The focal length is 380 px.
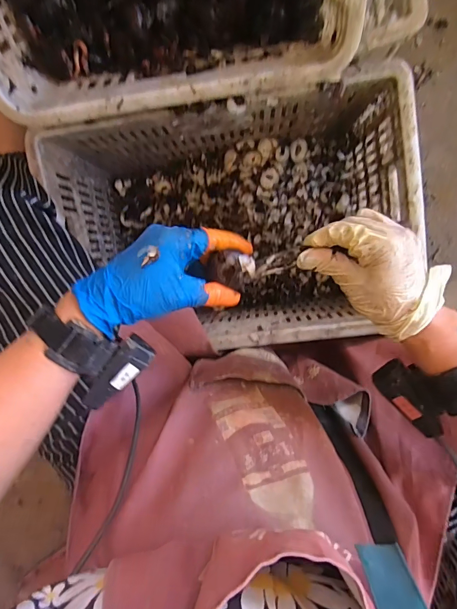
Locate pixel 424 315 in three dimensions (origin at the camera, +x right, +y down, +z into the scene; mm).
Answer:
(154, 8, 302)

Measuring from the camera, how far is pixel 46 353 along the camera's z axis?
29.0 centimetres

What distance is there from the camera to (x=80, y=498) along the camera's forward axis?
0.397 metres

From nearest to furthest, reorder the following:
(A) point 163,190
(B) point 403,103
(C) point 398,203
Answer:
(B) point 403,103 → (C) point 398,203 → (A) point 163,190

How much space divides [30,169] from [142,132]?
150 mm

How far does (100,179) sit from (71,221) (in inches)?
6.55

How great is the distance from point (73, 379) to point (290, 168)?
490 millimetres

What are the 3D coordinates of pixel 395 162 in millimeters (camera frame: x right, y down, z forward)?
(208, -177, 479)

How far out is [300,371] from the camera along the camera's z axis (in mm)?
502

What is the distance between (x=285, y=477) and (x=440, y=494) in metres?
0.176

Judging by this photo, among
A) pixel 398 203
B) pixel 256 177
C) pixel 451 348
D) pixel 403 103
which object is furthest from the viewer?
pixel 256 177

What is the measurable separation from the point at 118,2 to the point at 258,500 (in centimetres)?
46.1

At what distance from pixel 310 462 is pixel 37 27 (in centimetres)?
51.5

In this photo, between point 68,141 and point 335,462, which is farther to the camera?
point 68,141

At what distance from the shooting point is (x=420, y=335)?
309mm

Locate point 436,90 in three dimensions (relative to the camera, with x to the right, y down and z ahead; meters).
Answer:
(0.373, -0.385, 0.691)

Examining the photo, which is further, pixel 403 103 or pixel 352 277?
pixel 403 103

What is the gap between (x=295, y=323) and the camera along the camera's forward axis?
0.514 metres

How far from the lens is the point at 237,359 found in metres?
0.462

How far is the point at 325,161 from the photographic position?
67.6 cm

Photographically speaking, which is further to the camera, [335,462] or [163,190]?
[163,190]

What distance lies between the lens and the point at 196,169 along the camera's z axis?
2.182 feet

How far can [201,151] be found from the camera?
2.097 feet
